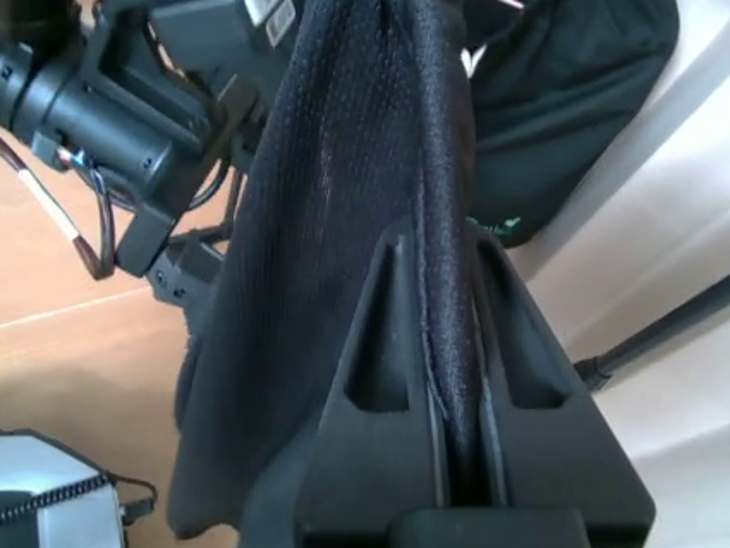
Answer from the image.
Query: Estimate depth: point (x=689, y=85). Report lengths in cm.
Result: About 54.6 cm
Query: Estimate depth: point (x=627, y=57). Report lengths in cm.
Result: About 51.6 cm
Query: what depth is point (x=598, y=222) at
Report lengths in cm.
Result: About 69.8 cm
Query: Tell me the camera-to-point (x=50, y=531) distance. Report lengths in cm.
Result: About 80.0 cm
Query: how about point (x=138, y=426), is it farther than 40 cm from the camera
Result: Yes
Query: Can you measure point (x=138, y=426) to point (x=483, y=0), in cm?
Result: About 93.5 cm
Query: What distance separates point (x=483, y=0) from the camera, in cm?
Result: About 52.6 cm
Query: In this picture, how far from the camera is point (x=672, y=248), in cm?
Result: About 62.7 cm
